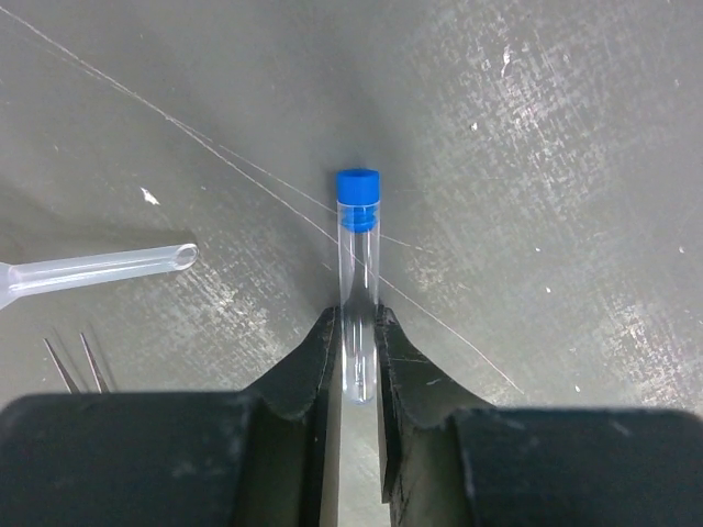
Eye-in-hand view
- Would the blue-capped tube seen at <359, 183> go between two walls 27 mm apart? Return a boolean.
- true
